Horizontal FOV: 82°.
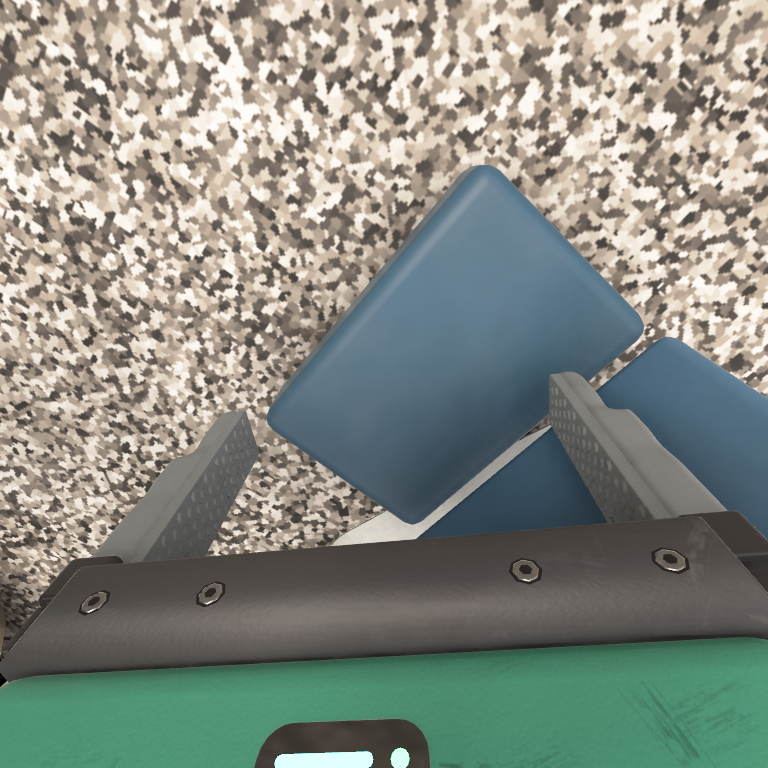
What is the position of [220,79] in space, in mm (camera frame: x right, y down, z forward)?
(-68, -127, 183)

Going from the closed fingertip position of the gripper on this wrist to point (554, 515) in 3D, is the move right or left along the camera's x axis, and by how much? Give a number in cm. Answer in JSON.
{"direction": "right", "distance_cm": 5.6}

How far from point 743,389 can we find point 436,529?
0.410 ft

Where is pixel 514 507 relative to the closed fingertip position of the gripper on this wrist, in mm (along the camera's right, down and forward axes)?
(46, 36, 6)

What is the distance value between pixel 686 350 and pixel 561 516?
0.071 meters

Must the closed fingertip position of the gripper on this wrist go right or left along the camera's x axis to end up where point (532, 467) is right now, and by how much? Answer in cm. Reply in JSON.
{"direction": "right", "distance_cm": 5.5}

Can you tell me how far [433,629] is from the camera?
6.0cm

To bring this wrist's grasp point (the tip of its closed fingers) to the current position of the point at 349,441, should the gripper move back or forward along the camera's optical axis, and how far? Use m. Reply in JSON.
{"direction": "forward", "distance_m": 0.044}

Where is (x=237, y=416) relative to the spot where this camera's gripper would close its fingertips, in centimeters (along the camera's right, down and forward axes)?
(-5.8, 0.0, -0.3)

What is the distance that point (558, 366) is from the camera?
0.616 feet

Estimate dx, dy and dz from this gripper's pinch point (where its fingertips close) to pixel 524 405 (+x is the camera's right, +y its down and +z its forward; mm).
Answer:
(58, -2, 32)

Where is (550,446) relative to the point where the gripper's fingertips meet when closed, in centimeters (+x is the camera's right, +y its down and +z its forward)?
(6.1, 1.3, 0.9)

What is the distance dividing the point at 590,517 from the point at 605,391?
0.162 feet

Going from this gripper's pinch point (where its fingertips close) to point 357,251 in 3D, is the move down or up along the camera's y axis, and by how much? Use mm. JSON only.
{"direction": "up", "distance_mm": 75}

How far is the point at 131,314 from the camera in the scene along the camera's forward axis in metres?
0.229

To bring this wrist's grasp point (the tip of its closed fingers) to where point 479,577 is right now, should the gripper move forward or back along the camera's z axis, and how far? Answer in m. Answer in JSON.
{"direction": "back", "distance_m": 0.097}

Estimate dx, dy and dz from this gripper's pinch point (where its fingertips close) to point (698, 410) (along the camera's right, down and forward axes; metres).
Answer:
(0.092, -0.004, -0.029)

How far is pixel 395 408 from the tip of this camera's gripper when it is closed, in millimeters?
36

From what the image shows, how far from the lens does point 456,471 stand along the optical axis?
213 millimetres

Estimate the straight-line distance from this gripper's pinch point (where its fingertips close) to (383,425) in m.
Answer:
0.041
